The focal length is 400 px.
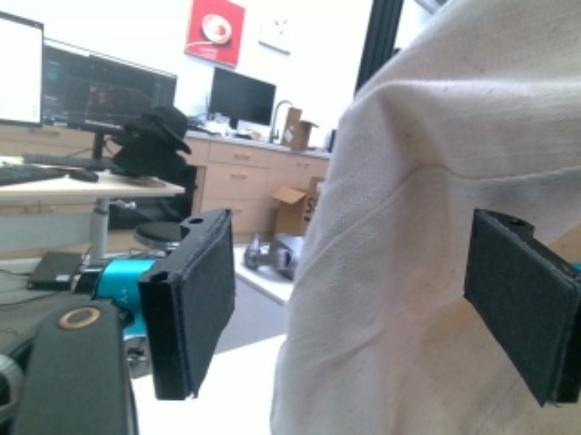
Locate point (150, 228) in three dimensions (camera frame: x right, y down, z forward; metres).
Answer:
(-0.608, 0.048, 1.752)

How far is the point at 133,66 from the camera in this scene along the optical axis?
1.721m

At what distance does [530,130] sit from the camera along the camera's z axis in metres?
0.131

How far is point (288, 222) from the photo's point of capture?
3288 millimetres

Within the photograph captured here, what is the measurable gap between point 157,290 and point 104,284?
17mm

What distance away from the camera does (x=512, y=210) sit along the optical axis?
0.143 m

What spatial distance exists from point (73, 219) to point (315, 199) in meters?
1.874

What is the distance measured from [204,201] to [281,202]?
0.717m

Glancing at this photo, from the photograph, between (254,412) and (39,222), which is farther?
(39,222)

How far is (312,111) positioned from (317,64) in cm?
48.0

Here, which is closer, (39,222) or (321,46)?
(39,222)

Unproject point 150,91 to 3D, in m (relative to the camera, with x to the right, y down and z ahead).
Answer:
(-0.621, -0.559, 1.784)

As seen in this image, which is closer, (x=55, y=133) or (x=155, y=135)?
(x=155, y=135)

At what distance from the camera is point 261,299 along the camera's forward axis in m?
2.218

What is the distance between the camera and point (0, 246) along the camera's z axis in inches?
62.78

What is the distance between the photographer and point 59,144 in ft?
7.271

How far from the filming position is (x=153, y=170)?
1.595 metres
